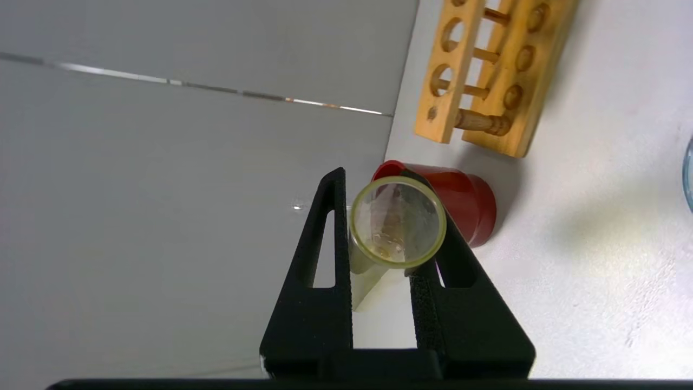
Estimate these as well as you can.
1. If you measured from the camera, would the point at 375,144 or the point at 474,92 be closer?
The point at 474,92
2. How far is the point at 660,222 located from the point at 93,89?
18.4 inches
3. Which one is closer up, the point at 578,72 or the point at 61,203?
The point at 578,72
